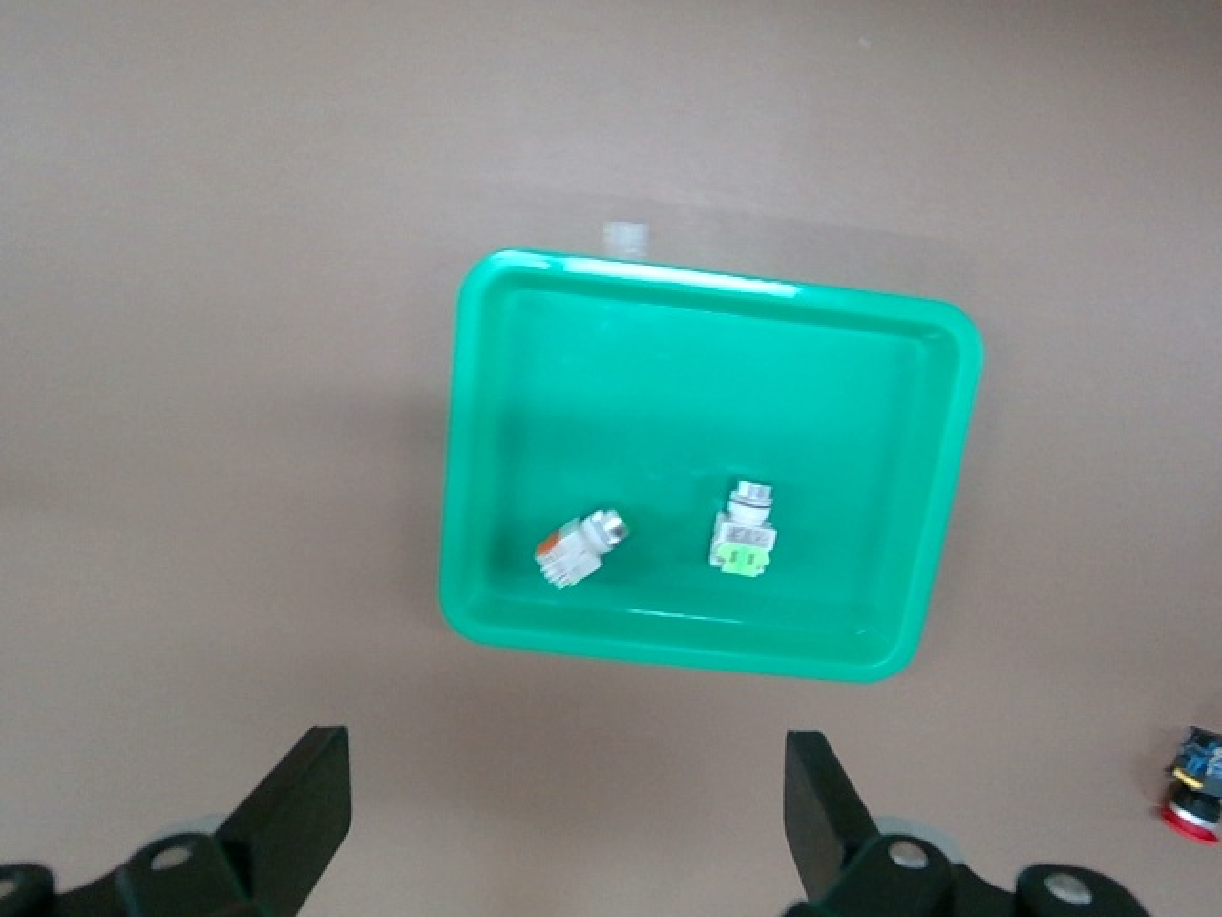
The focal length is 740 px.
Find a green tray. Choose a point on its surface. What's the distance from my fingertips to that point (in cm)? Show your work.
Where the fingertips would meet: at (570, 746), depth ≈ 16.4 cm
Green tray: at (631, 386), depth ≈ 49.2 cm
Forward = object depth - fingertip depth = 49.2 - 16.4 = 32.8 cm
Right of the fingertips ≈ 2.0 cm
Down from the fingertips ≈ -11.5 cm
Total distance = sqrt(forward^2 + right^2 + down^2) = sqrt(32.8^2 + 2.0^2 + (-11.5)^2) = 34.8 cm
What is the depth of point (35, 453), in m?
0.50
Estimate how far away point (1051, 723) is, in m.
0.55
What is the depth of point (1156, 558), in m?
0.52
